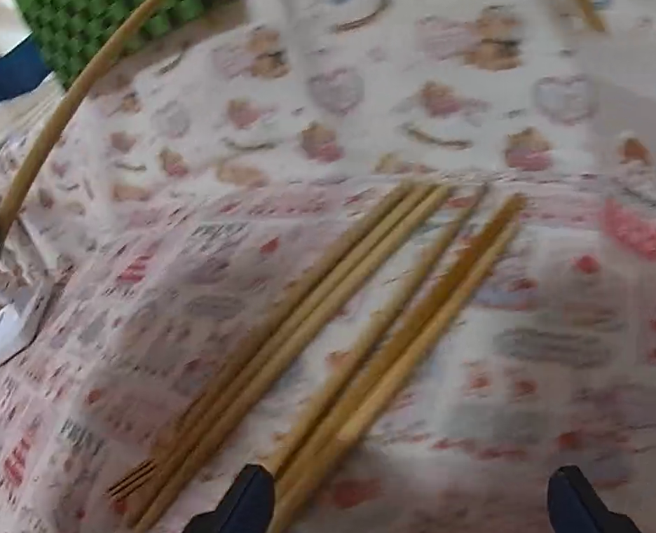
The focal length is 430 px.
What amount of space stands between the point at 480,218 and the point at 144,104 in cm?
26.0

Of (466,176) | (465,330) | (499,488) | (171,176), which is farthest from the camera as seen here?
(171,176)

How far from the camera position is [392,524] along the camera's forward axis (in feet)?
0.384

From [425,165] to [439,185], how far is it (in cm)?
2.4

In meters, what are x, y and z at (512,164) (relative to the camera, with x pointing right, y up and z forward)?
(0.107, 0.066, 0.237)

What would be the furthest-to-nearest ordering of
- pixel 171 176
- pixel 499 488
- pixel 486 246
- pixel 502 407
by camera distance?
1. pixel 171 176
2. pixel 486 246
3. pixel 502 407
4. pixel 499 488

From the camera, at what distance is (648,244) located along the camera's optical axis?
14.0 cm

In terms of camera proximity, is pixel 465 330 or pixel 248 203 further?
pixel 248 203

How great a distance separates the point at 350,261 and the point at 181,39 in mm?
192

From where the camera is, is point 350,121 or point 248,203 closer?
point 350,121

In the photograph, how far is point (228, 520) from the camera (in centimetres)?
8.4

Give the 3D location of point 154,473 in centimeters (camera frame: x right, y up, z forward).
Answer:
(-8.1, -8.5, 16.4)

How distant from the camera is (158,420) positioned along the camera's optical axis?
188mm

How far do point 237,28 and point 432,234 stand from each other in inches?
6.87

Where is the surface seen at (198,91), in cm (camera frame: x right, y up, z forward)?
(-9.3, 12.5, 27.5)

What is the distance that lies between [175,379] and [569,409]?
18.1cm

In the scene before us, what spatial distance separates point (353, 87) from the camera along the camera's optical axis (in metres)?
0.242

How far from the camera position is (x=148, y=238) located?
344mm

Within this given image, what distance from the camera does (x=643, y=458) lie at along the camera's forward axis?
100 millimetres

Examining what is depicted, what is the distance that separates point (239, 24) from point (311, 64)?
5.4 cm

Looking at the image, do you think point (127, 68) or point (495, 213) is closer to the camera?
point (495, 213)

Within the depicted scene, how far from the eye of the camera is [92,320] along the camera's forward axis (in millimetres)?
287

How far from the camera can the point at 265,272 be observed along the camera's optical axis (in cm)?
24.0
